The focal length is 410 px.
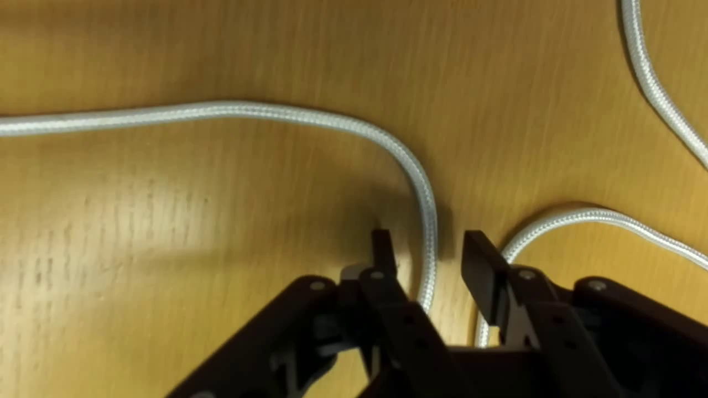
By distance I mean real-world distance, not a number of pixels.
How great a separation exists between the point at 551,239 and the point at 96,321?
0.638 ft

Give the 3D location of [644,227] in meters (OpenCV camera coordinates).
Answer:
(0.142, 0.013, 0.200)

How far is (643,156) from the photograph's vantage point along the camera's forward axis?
0.196 m

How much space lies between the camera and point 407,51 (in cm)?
16.1

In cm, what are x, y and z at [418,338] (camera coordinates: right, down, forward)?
(1.4, 3.1, 9.0)

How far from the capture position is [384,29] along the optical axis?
15.8 centimetres

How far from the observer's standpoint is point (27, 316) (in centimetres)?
14.5

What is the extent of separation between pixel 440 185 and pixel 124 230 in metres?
0.124

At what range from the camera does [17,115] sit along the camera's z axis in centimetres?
13.4

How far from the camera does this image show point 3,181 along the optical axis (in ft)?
0.447

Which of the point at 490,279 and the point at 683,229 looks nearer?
the point at 490,279

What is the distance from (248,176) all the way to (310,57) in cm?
5.1

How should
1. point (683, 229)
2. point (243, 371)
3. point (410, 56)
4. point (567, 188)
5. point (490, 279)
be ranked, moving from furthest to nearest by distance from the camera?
1. point (683, 229)
2. point (567, 188)
3. point (410, 56)
4. point (490, 279)
5. point (243, 371)

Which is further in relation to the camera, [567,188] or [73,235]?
[567,188]

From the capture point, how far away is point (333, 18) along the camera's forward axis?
15.3 cm

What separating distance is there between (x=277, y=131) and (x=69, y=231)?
8.1 centimetres

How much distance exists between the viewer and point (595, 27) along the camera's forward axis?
0.179 m
